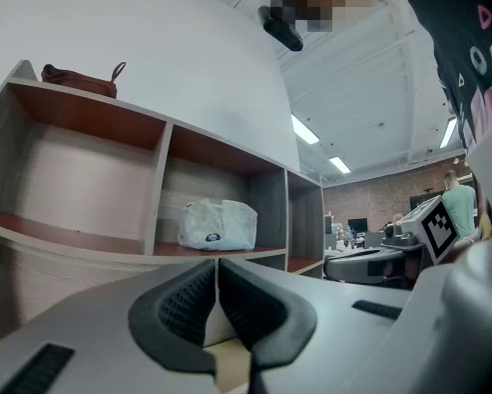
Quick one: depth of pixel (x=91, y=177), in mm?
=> 201 mm
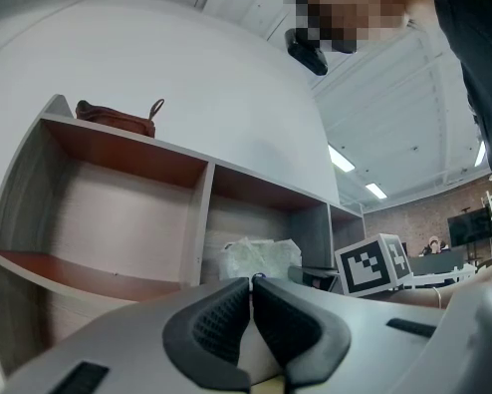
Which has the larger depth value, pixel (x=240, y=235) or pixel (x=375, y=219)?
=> Pixel (x=375, y=219)
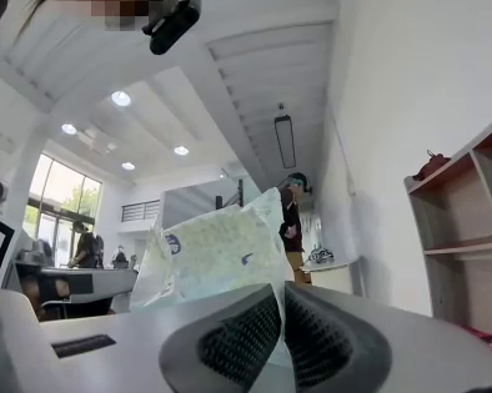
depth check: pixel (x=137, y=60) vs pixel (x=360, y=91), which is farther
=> Pixel (x=137, y=60)
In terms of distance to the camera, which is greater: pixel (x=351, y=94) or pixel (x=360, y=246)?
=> Pixel (x=360, y=246)
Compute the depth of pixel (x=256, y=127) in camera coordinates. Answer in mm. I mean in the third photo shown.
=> 2799 mm
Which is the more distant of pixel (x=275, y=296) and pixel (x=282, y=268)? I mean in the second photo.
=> Pixel (x=282, y=268)
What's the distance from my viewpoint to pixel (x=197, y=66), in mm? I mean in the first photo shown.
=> 413 mm
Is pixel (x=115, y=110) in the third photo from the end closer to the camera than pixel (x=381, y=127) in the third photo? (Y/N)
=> Y
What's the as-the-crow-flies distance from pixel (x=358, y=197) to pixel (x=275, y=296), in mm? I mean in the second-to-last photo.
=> 5281 mm
